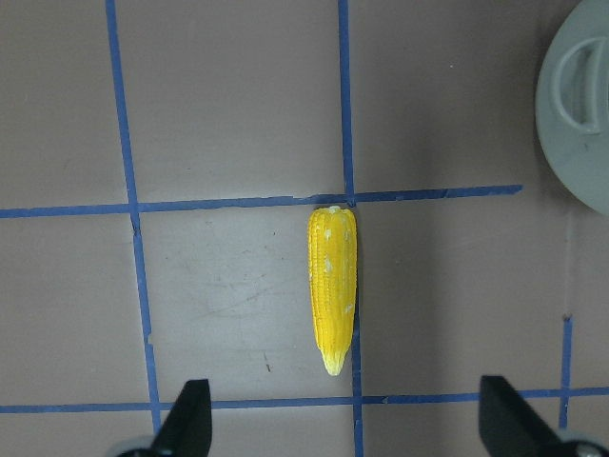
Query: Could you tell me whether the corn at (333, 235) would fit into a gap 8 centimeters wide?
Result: Yes
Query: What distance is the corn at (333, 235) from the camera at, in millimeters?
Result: 431 millimeters
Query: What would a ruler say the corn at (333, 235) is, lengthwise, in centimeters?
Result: 17.9 centimeters
